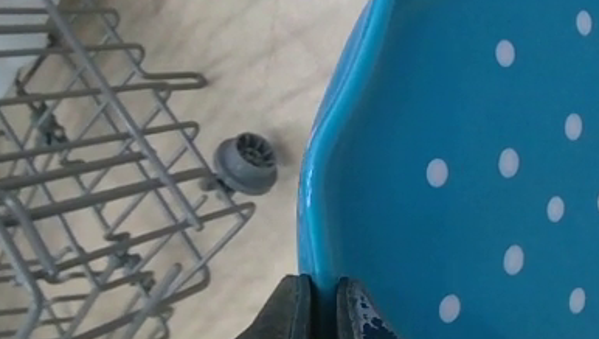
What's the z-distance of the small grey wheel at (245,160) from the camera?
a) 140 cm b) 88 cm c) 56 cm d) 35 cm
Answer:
d
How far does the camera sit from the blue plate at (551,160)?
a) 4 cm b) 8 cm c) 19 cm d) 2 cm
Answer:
c
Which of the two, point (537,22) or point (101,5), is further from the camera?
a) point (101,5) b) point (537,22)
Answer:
a
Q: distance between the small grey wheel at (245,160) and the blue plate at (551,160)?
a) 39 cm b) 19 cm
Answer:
b
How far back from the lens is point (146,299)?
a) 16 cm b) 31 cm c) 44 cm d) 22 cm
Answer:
c
